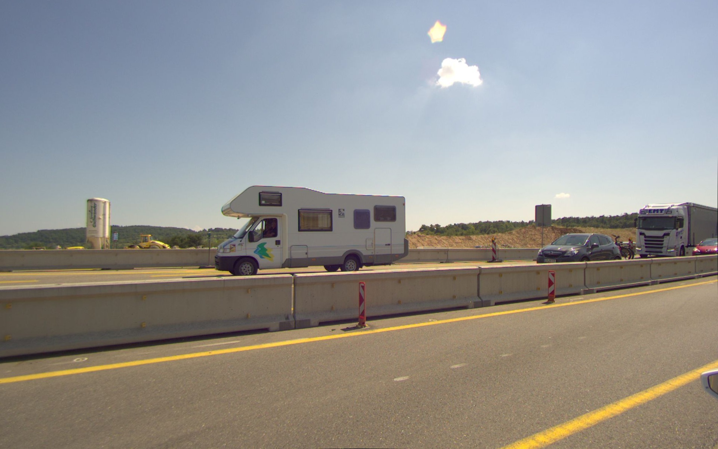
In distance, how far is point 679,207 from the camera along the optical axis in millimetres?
27293

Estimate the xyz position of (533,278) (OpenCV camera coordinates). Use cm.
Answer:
(408, 118, 877)

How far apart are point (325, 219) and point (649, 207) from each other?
2725 centimetres

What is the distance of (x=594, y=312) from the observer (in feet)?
23.1

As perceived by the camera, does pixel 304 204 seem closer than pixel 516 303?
No

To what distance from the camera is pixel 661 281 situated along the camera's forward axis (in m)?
11.7

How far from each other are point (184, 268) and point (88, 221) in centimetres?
4672

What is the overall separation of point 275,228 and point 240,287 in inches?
329

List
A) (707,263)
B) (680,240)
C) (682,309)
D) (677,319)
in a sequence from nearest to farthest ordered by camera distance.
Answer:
(677,319)
(682,309)
(707,263)
(680,240)

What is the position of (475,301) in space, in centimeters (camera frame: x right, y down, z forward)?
(233, 146, 757)

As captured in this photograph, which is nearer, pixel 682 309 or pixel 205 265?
pixel 682 309

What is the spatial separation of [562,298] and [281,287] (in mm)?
6456

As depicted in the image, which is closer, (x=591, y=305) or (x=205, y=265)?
(x=591, y=305)

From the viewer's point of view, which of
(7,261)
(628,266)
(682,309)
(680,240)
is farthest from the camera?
(680,240)

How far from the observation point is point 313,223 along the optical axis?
497 inches

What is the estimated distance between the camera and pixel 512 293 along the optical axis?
8256 millimetres

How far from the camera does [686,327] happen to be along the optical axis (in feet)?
19.5

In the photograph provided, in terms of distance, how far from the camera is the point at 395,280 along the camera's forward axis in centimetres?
673

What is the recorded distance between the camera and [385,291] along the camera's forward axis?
6622 millimetres

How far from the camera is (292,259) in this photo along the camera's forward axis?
40.8ft

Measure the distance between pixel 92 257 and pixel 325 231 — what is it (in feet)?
32.0

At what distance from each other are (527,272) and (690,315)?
2906mm

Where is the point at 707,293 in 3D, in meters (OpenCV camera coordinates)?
(8.83, 1.63, 9.40)
